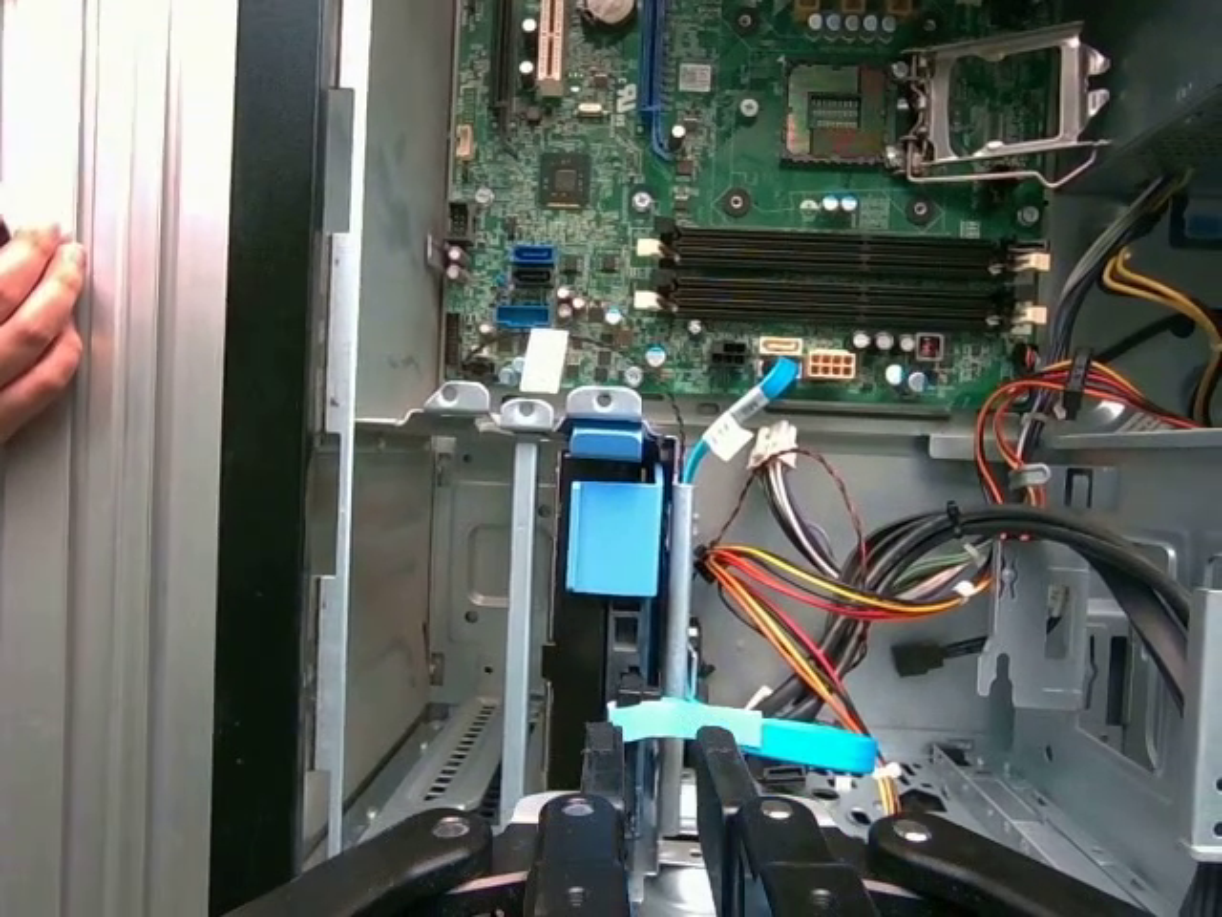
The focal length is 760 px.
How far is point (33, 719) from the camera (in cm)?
34.6
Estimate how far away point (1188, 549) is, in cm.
21.6
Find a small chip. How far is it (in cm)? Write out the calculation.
Location: (562, 170)
Endpoints: (566, 153), (566, 207)
Size in pixels = 207 − 153 = 54 px
Physical size ≈ 2.2 cm
Distance from the camera = focal length × physical size / size in pixels = 760 × 2.2 / 54 = 31.0 cm
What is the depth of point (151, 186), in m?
0.337
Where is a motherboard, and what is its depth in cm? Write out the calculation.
Location: (690, 190)
Endpoints: (451, 179), (1042, 207)
Size in pixels = √((1042 − 451)² + (207 − 179)²) = 592 px
Physical size ≈ 24.2 cm
Distance from the camera = focal length × physical size / size in pixels = 760 × 24.2 / 592 = 31.1 cm
